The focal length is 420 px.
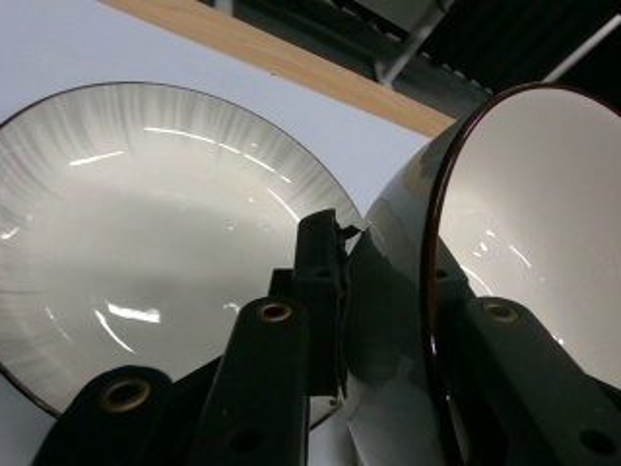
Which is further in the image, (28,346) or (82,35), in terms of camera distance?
(82,35)

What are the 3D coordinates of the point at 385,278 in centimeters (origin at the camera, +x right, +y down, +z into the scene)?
(1.6, 1.0, 8.8)

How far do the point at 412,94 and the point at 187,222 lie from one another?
6.298ft

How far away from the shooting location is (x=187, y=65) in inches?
11.43

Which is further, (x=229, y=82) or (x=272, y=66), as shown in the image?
(x=272, y=66)

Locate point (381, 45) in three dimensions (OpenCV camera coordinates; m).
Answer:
(0.352, -0.929, 2.076)

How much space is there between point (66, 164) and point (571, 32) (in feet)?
8.80

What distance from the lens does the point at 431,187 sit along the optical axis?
0.09 meters

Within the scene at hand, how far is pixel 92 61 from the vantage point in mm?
249

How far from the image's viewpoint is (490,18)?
2098 mm

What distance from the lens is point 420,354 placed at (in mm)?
74

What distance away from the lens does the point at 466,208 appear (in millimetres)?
173

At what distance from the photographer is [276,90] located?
32.8 cm

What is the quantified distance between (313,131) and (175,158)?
4.95 inches

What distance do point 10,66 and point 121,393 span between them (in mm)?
229

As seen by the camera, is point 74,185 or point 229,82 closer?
point 74,185

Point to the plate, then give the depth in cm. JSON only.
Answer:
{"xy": [105, 224], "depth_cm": 19.3}

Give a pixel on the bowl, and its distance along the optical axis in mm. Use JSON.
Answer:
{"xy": [581, 241], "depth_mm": 174}

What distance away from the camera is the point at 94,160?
0.20 metres
